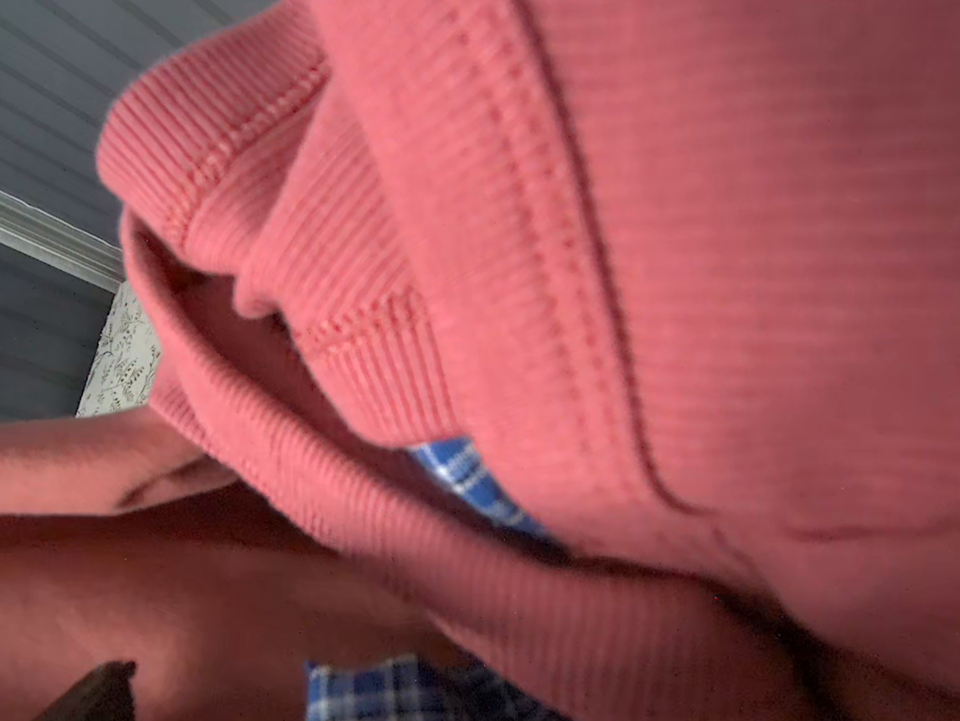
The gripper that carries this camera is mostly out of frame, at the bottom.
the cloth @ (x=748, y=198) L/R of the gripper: right
